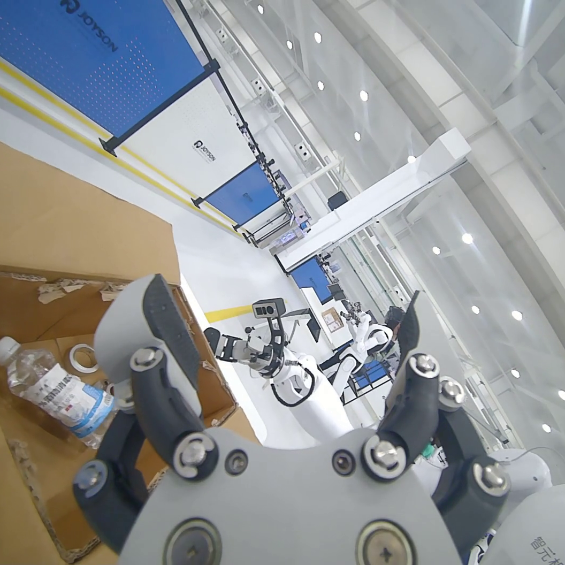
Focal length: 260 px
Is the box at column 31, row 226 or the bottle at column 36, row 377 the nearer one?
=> The box.
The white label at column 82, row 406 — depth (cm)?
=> 30.3 cm.
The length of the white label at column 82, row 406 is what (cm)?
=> 8.9 cm.
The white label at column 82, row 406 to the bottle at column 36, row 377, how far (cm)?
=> 6.3 cm.
